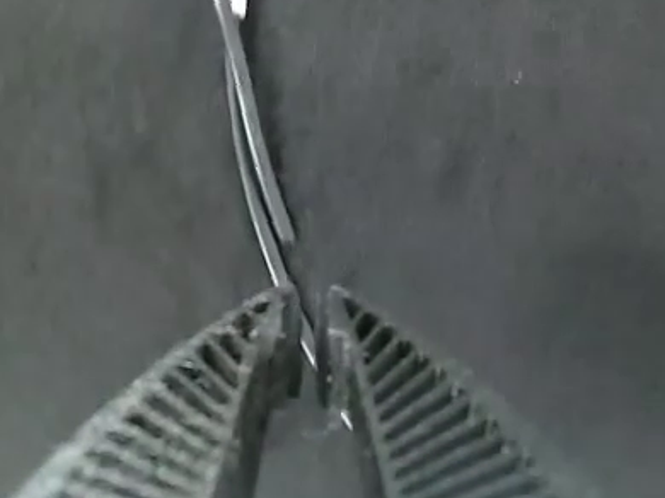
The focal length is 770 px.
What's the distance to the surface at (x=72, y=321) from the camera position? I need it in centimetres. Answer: 22.5 centimetres
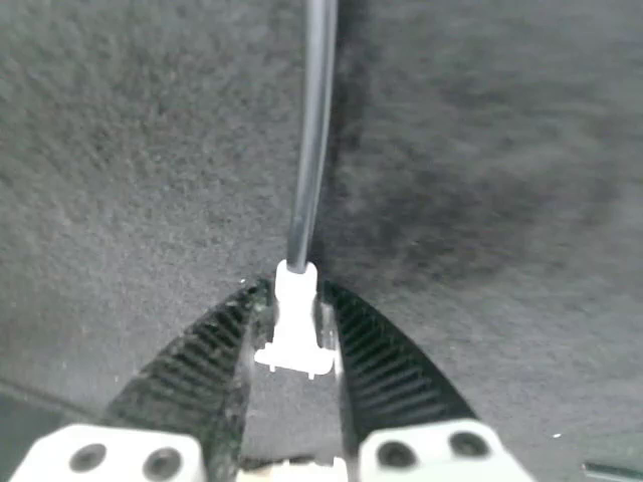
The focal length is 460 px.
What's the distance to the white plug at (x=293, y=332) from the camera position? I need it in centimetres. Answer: 12.1 centimetres
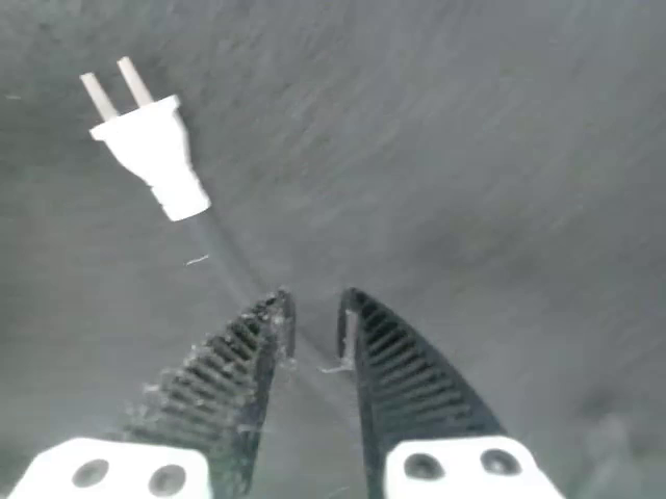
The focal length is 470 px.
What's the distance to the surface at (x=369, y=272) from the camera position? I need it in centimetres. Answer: 17.6 centimetres
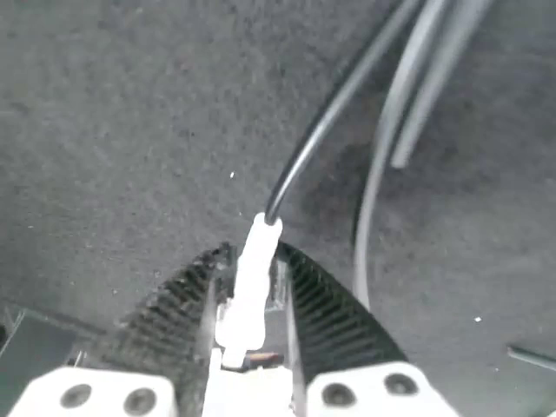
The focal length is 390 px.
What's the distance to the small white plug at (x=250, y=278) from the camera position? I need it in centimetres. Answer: 12.0 centimetres
